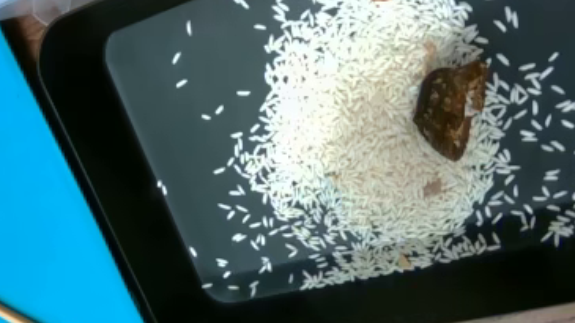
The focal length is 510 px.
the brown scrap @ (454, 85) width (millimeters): 26
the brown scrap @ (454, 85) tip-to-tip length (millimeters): 36
